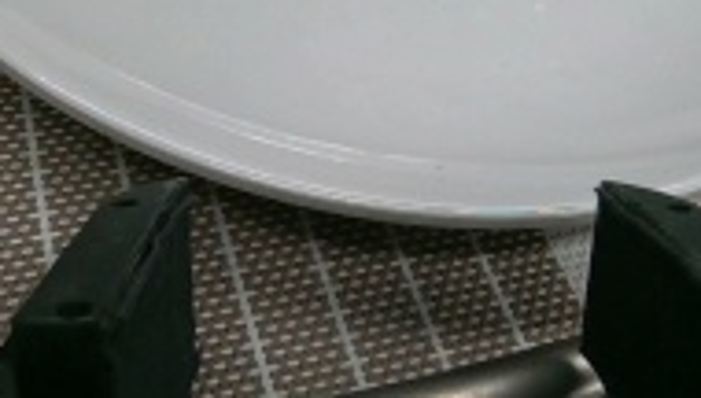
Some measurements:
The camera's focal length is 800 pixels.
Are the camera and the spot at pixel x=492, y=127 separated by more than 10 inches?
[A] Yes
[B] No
[B]
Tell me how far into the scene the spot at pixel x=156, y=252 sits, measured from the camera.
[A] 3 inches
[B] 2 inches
[A]
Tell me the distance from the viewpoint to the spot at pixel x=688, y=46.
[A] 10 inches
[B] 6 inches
[B]
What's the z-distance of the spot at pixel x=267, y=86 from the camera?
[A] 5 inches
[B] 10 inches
[A]
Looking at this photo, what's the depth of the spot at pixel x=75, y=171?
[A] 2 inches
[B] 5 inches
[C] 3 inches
[B]
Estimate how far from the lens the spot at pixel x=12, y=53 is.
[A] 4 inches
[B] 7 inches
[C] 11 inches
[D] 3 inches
[A]
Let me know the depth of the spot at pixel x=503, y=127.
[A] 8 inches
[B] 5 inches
[B]
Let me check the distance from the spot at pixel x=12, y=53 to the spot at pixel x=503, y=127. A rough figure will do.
3 inches
